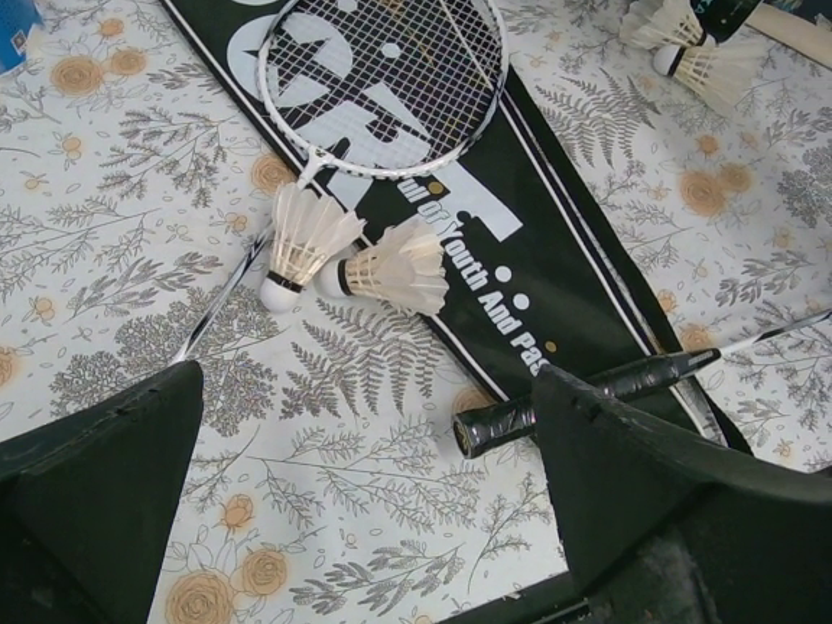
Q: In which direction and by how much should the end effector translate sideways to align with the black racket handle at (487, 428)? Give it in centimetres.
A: Something like 7.2 cm to the right.
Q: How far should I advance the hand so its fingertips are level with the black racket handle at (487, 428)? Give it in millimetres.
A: 84 mm from the fingertips.
